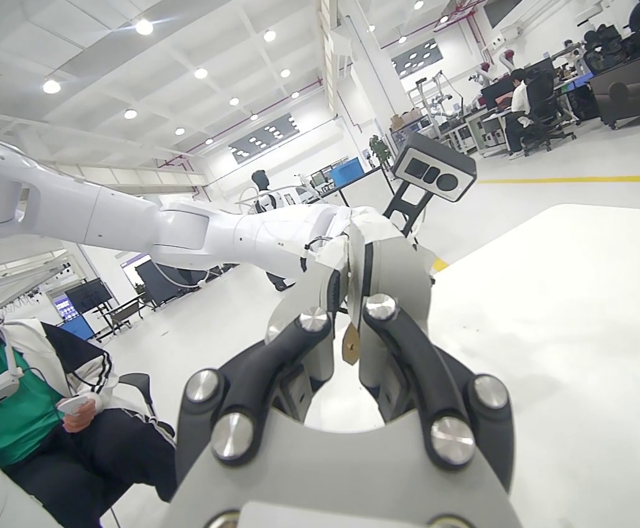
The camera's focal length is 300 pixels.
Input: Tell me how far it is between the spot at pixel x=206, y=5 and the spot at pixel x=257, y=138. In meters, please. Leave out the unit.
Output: 3.56
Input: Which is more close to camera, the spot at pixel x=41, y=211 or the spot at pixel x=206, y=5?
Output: spot at pixel x=41, y=211
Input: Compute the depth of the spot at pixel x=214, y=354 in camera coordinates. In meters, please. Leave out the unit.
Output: 2.75
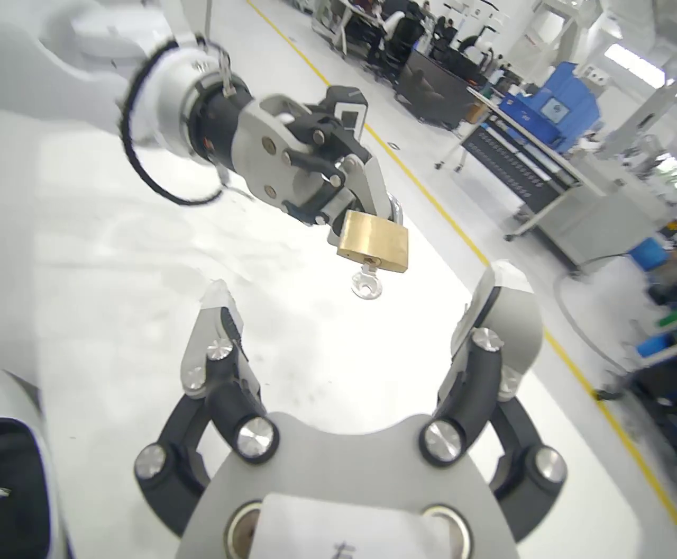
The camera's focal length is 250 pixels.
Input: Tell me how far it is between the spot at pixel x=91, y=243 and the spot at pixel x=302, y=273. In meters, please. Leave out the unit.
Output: 0.27
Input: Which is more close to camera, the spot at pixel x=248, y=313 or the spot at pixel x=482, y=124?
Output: spot at pixel x=248, y=313
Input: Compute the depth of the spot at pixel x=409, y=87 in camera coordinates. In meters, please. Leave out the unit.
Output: 3.60
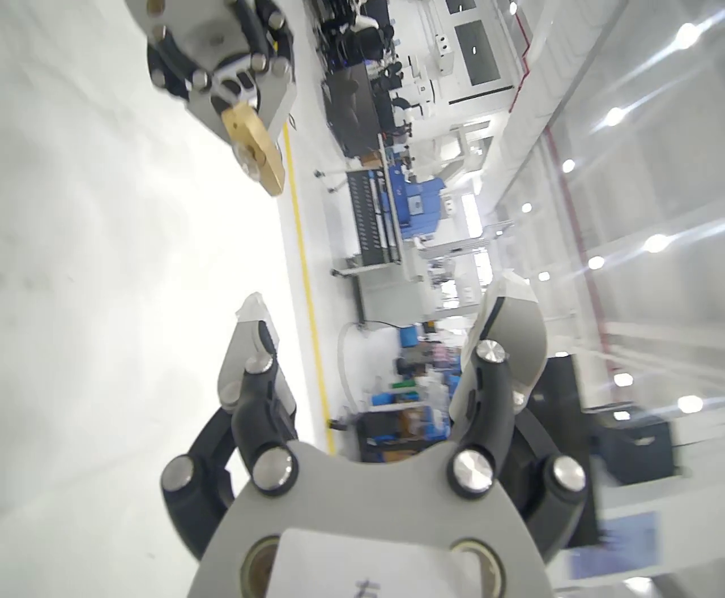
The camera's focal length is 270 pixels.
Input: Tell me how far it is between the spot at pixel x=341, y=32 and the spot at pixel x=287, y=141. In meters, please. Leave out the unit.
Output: 2.83
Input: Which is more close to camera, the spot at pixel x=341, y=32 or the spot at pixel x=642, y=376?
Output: spot at pixel x=642, y=376
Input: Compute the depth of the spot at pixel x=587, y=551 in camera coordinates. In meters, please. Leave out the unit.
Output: 2.07
